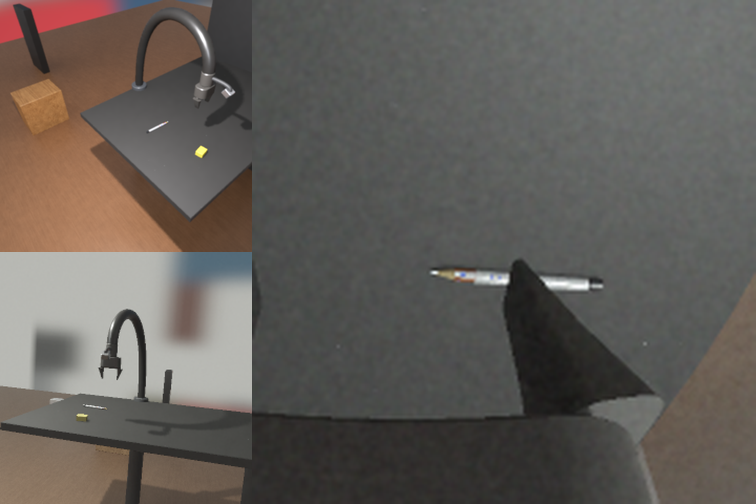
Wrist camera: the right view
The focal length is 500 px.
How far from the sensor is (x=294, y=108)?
246 mm

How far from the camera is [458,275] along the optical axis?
1.095 feet

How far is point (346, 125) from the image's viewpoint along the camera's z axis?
259mm

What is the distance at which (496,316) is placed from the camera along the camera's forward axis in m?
0.380
